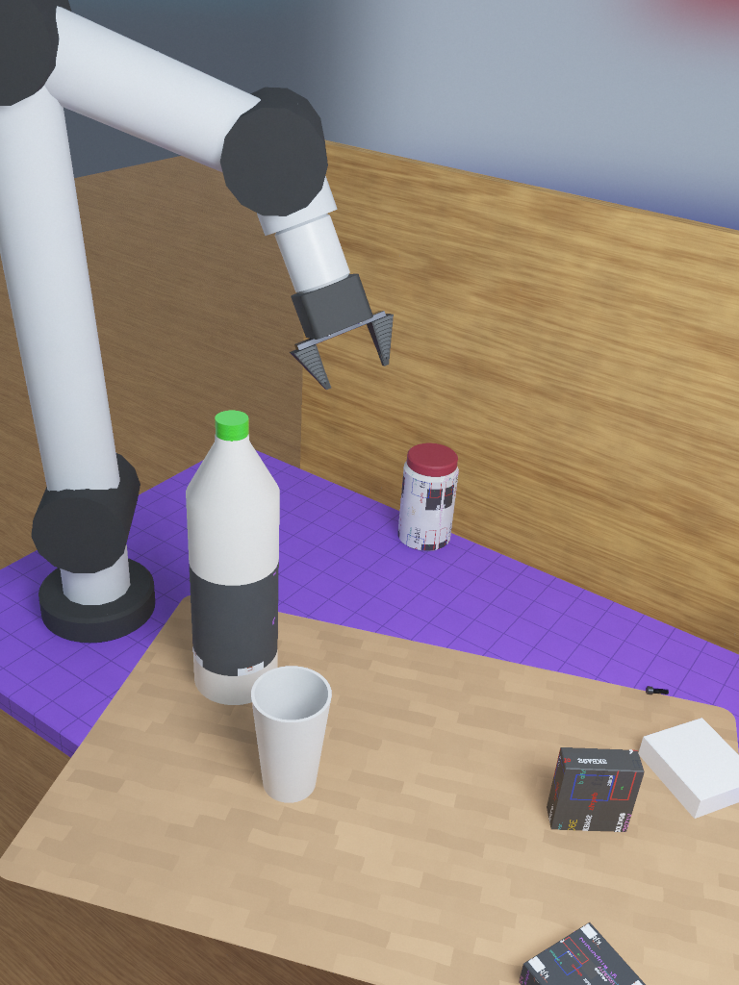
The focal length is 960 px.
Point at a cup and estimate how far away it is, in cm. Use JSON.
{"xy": [291, 739], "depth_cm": 83.8}
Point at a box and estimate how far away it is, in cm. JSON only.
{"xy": [594, 789], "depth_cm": 85.6}
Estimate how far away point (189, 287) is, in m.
4.321
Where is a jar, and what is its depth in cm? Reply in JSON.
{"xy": [428, 496], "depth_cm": 120.1}
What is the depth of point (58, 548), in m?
1.003
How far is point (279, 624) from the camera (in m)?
1.109
